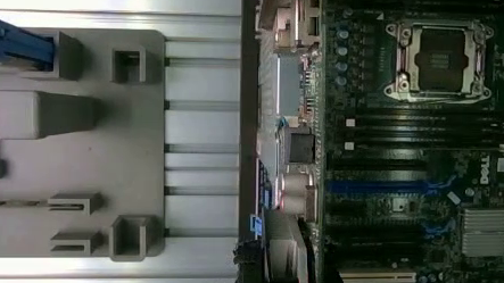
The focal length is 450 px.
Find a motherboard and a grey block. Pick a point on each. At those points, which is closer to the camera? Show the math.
Motherboard: at (441, 81), depth ~ 40.4 cm
Grey block: at (23, 114), depth ~ 26.2 cm
Comparison: 26.2 < 40.4
Closer to the camera: grey block
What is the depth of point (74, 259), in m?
0.413
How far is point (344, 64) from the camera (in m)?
0.396
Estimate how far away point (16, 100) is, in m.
0.261
